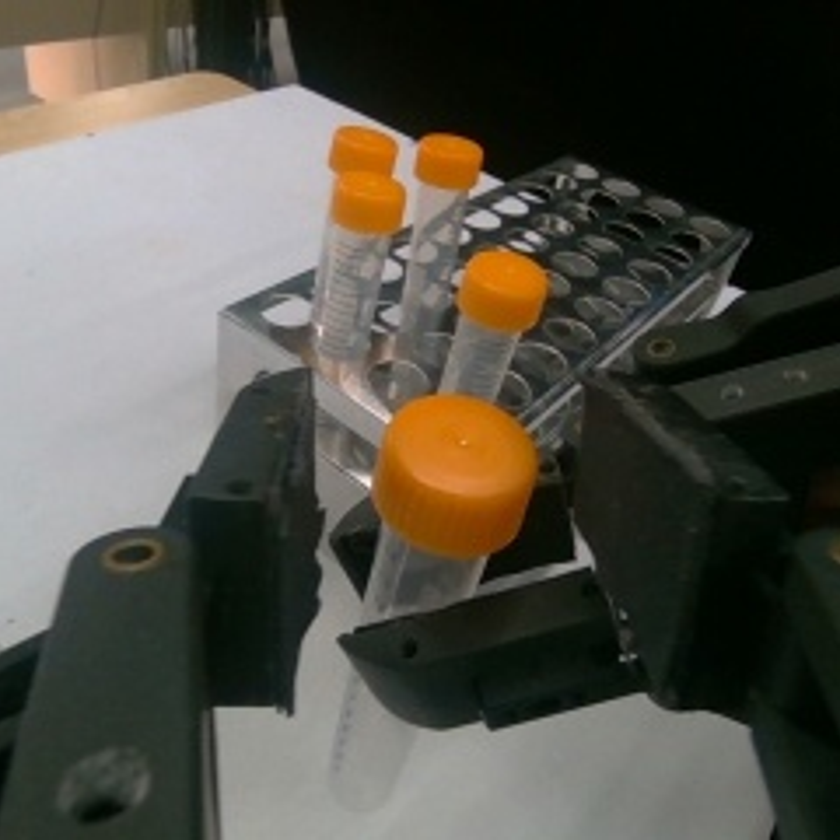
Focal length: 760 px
The breadth of the orange cap at x=456, y=463 is about 2.0 cm.
The distance from the camera to the orange cap at x=456, y=463 is 10.1 cm.
